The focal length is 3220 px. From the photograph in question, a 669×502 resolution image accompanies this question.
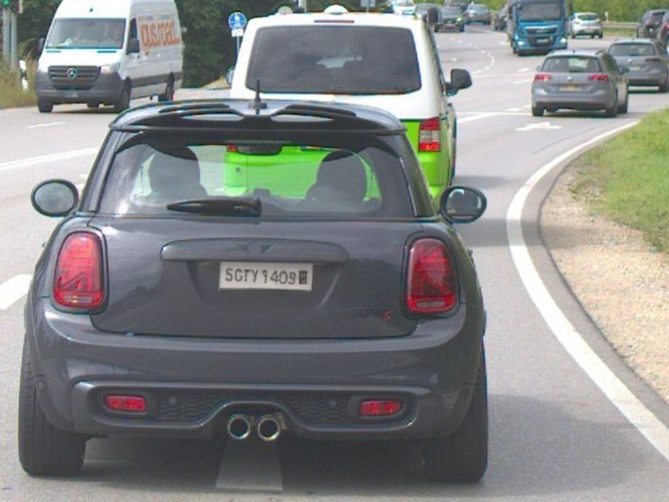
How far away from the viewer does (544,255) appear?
25.3 meters

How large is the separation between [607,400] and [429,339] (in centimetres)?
409

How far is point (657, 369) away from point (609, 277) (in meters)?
7.19

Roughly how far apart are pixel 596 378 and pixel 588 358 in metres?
1.13

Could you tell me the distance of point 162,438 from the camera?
11.3 meters

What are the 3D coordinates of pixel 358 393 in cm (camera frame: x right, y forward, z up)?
(8, 1126, -49)

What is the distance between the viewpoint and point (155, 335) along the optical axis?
37.0ft

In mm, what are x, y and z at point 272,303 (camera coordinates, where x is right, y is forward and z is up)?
(-218, 11287, -183)

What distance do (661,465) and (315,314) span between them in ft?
7.17

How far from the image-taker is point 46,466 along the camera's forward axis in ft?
37.7

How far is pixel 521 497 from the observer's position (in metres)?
11.9

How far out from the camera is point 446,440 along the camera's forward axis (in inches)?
443

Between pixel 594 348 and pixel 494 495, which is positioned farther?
pixel 594 348

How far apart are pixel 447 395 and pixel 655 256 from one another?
15006 millimetres

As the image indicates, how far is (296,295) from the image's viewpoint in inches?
444

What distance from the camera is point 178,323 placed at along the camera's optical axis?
11348 millimetres

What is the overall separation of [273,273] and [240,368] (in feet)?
1.39

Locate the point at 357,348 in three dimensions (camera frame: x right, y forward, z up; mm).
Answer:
(78, 11251, -338)

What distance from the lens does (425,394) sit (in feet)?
36.9
